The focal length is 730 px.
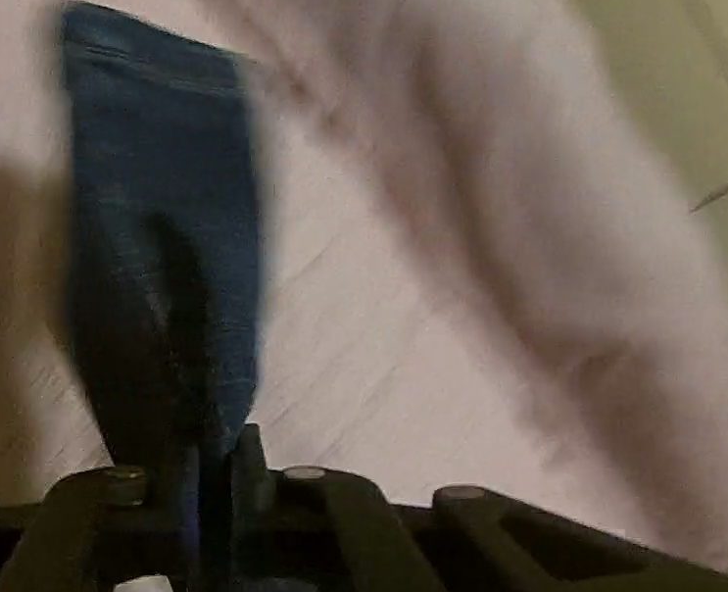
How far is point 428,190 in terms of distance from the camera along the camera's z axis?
0.432 meters

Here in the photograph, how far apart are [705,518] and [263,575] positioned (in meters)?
0.530

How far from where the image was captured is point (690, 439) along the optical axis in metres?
0.495

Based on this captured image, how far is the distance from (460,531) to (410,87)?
352 mm

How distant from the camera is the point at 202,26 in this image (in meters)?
0.353

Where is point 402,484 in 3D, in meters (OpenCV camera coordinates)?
(0.021, 0.095, 0.366)

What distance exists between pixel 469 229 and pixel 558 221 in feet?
0.182

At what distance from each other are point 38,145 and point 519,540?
23.7 centimetres

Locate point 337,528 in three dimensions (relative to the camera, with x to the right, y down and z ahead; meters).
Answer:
(-0.003, 0.029, 0.090)

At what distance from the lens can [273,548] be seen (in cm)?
9.8

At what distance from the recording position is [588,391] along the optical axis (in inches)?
18.96

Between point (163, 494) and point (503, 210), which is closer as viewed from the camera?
point (163, 494)

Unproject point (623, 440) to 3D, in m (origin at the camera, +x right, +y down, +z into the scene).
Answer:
(0.190, 0.102, 0.498)

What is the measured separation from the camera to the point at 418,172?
427mm

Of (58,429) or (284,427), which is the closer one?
(58,429)

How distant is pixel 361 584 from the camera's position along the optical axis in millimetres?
74

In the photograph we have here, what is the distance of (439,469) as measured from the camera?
39.3 cm

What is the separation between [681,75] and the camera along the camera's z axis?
1744mm

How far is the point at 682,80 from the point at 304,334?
1753 millimetres

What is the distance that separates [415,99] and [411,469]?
20.5cm

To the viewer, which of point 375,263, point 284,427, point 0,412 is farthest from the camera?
point 375,263

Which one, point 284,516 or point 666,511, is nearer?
point 284,516

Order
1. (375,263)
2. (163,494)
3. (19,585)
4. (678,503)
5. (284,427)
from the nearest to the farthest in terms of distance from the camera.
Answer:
(19,585) < (163,494) < (284,427) < (375,263) < (678,503)
